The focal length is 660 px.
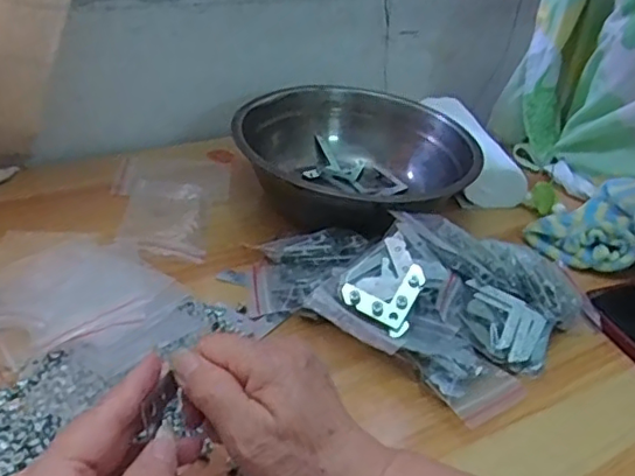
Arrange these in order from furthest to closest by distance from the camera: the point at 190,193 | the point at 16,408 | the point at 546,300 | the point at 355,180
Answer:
the point at 355,180 > the point at 190,193 > the point at 546,300 > the point at 16,408

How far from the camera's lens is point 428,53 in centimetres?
80.1

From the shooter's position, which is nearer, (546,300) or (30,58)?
(546,300)

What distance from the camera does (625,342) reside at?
476 millimetres

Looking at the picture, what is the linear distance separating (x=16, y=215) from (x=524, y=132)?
0.508 m

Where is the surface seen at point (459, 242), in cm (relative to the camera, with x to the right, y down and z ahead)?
(10.3, 0.3, 48.1)

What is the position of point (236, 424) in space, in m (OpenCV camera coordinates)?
(-0.035, 0.079, 0.282)

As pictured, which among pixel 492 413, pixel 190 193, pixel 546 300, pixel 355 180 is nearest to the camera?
pixel 492 413

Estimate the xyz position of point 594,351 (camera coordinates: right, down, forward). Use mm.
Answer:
(197, 81, 469)

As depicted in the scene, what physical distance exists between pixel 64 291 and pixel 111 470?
20.1 cm

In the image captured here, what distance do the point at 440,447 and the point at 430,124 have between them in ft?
1.118

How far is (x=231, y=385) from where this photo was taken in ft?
0.958

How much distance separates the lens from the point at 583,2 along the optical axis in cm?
63.4

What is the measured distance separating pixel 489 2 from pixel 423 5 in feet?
0.308

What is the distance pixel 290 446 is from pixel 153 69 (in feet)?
1.504

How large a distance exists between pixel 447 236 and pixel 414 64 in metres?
0.377

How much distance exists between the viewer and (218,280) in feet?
1.622

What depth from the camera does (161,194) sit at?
0.572 metres

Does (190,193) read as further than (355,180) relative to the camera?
No

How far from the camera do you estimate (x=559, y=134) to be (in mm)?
710

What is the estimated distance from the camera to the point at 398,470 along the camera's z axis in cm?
29.0

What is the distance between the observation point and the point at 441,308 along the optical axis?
1.457 ft

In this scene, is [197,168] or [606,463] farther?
[197,168]
